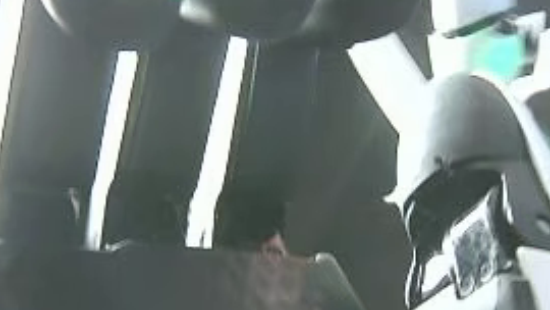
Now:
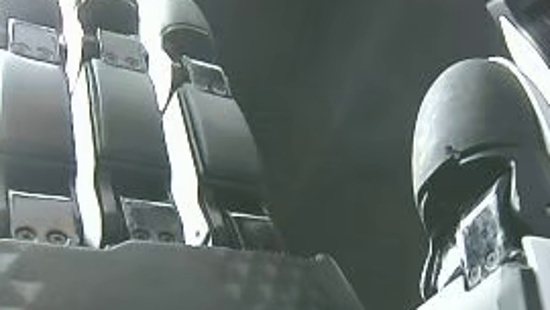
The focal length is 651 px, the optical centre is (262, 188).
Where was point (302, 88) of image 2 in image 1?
[341, 100]
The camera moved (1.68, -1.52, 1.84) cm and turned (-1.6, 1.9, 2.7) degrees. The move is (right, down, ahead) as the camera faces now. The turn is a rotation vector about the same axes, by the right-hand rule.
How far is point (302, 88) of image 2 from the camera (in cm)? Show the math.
Same point in image 1: (341, 100)
Lens distortion: small
With the camera's turn undone = (341, 100) rotated by (1.6, -1.9, -2.7) degrees = (315, 79)
Shift in x = 315 - 302 = 13 px
Pixels from centre = 315 - 262 = 53 px
Depth = (focal length · move right - pixels from centre · move ahead) / shift = (651 · 1.68 - 53 · 1.84) / 13 = (1093.68 - 97.52) / 13 = 996.16 / 13 = 76.6 cm
